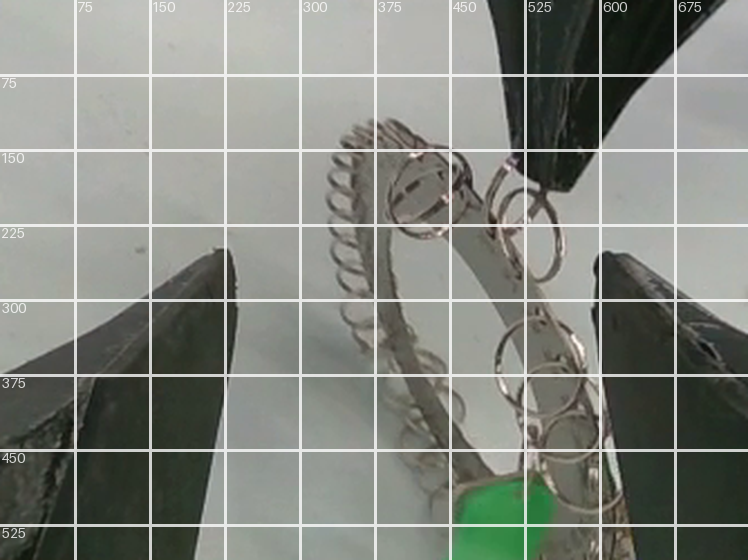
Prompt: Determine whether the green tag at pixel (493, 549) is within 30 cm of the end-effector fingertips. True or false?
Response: true

